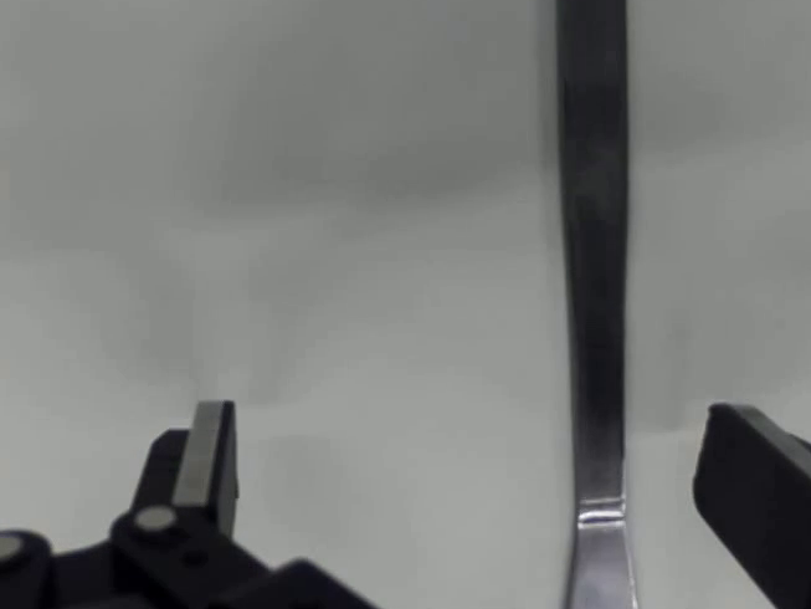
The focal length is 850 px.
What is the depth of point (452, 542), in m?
0.175
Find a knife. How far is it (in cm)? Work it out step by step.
Position in the image: (594, 204)
Opposite edges: (563, 262), (626, 261)
Size in pixels = √((626 - 563)² + (262 - 261)²) = 63 px
Real size ≈ 1.2 cm
Depth = focal length · real size / size in pixels = 850 · 1.2 / 63 = 16.2 cm
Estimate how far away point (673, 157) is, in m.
0.156
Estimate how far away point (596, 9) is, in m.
0.150
